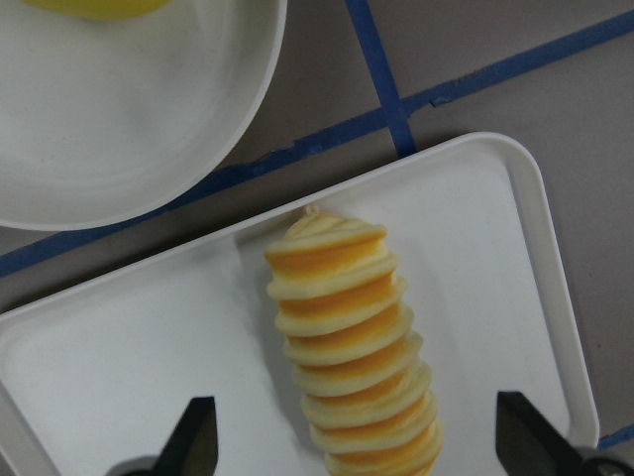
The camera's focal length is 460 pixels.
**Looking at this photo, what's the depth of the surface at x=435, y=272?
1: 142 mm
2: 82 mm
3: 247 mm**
3

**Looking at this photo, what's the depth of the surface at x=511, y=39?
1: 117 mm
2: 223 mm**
2

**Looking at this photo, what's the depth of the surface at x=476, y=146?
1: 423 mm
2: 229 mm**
2

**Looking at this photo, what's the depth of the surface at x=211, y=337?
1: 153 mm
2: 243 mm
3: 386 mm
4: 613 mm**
2

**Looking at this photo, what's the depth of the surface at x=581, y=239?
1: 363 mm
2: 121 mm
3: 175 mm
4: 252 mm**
4

